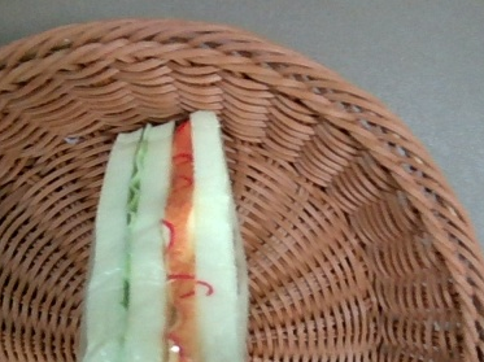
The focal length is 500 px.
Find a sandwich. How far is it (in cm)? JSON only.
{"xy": [165, 318], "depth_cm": 15.7}
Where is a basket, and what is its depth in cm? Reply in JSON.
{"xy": [376, 251], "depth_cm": 24.1}
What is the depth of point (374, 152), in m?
0.193
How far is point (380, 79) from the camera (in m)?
0.242
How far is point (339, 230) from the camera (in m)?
0.244
